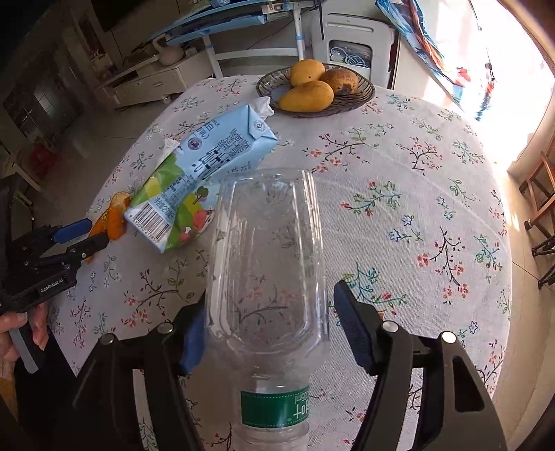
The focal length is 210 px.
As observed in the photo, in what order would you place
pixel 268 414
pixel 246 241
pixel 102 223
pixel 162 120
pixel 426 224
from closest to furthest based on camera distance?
pixel 268 414 → pixel 246 241 → pixel 426 224 → pixel 102 223 → pixel 162 120

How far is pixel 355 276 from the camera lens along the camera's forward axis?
0.130 metres

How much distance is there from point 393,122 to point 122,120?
2.099m

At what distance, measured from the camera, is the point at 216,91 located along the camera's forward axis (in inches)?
10.80

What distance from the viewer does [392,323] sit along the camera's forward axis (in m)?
0.073

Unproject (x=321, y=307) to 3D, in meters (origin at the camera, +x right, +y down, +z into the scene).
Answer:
(0.020, 0.033, 0.089)

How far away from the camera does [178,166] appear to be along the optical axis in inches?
5.19

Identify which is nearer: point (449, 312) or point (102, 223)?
point (449, 312)

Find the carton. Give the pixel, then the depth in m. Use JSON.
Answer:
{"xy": [198, 177], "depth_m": 0.138}

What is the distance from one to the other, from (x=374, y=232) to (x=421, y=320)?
2.81 inches

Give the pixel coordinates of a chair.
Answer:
(541, 194)

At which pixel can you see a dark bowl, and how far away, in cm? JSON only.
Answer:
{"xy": [355, 97], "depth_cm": 19.5}

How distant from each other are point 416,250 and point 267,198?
110 millimetres

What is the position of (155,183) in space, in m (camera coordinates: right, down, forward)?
(-0.083, -0.034, 0.125)

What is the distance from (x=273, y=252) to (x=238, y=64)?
1545mm

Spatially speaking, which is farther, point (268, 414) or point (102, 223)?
point (102, 223)

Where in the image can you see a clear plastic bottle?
(267,278)

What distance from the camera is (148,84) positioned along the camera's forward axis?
1.048m

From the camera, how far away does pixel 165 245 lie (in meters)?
0.129

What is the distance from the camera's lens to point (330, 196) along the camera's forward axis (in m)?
0.160

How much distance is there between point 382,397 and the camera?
0.041 meters
